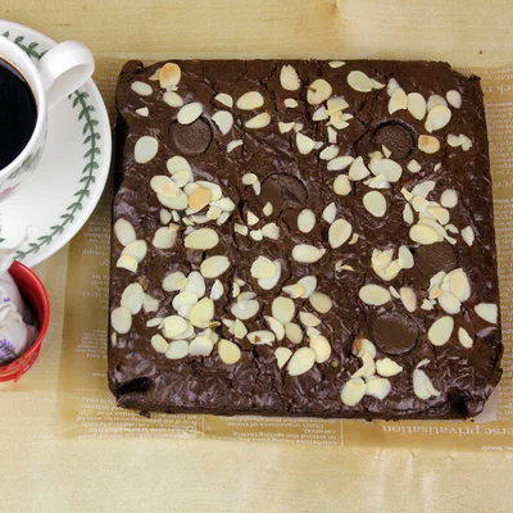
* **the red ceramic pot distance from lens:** 62.5 cm
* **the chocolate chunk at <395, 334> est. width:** 2.5 cm
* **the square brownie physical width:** 21.5 cm
